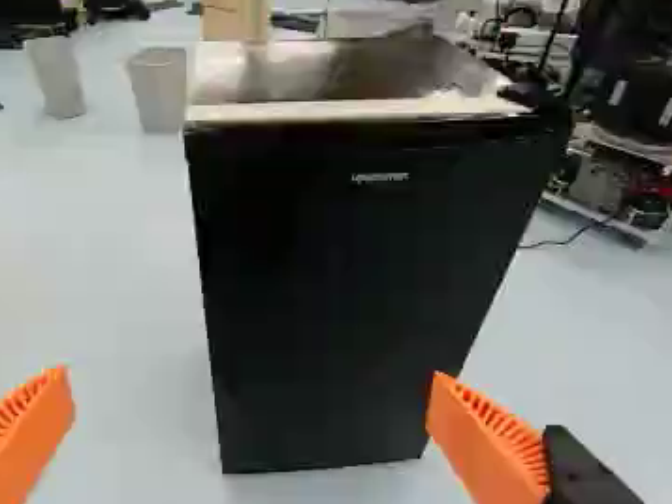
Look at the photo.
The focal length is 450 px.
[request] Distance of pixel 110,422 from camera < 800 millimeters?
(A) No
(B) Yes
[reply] A
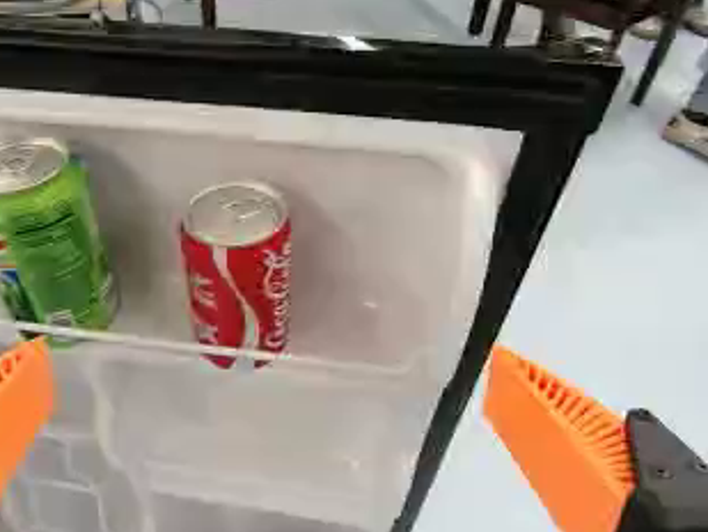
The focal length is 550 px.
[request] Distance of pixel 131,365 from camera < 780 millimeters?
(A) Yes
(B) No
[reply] A
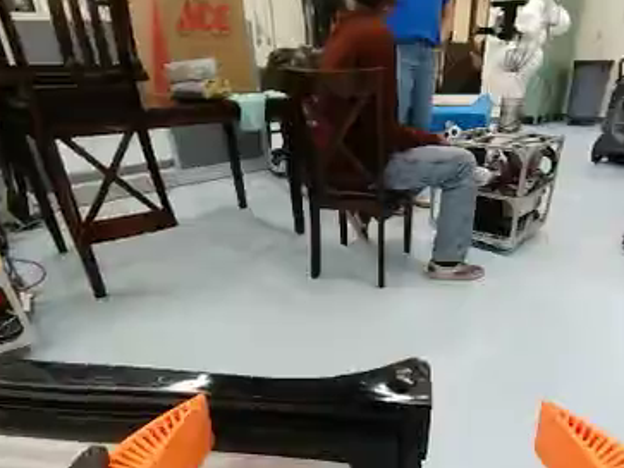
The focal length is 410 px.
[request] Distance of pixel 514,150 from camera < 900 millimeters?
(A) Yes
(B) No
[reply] B
